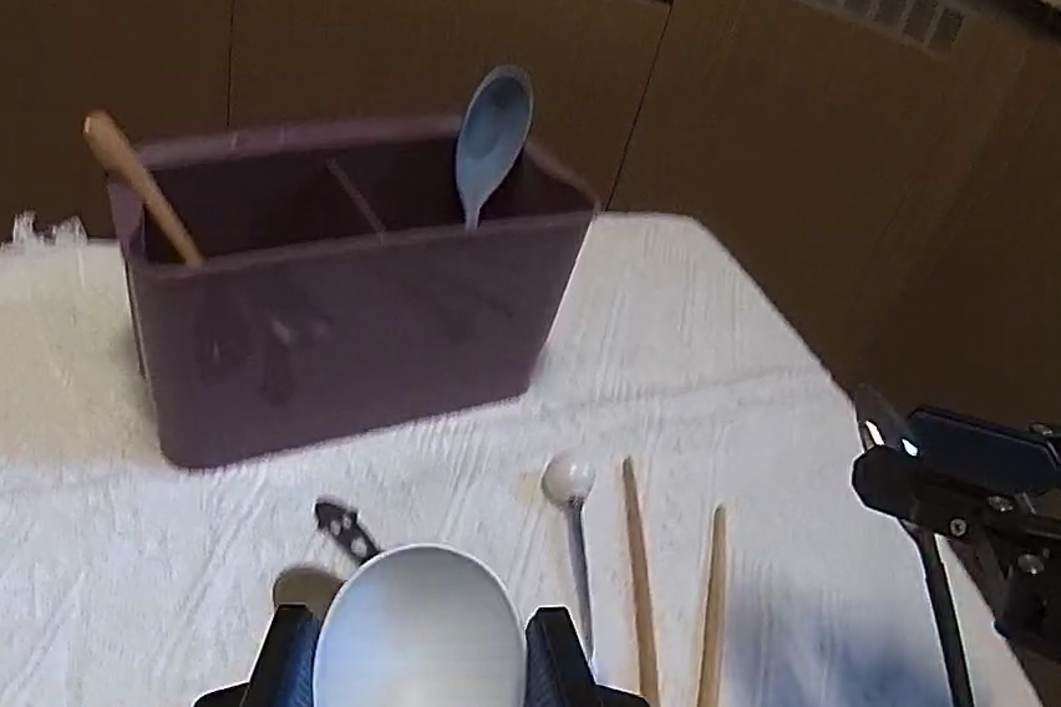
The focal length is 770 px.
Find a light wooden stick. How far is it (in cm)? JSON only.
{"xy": [631, 503], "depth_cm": 34.0}
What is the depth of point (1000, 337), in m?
0.698
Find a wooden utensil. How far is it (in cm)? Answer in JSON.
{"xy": [120, 159], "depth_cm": 26.5}
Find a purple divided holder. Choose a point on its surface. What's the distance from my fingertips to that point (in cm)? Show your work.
Where the fingertips would meet: pixel (423, 631), depth ≈ 13.1 cm
Purple divided holder: pixel (341, 306), depth ≈ 27.9 cm
Forward = object depth - fingertip depth = 27.9 - 13.1 = 14.8 cm
Right of the fingertips ≈ -3.0 cm
Down from the fingertips ≈ -8.1 cm
Distance = √(forward² + right² + down²) = √(14.8² + (-3.0)² + (-8.1)²) = 17.1 cm
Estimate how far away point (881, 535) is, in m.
0.351
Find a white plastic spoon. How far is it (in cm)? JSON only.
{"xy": [417, 676], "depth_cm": 12.4}
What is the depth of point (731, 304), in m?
0.464
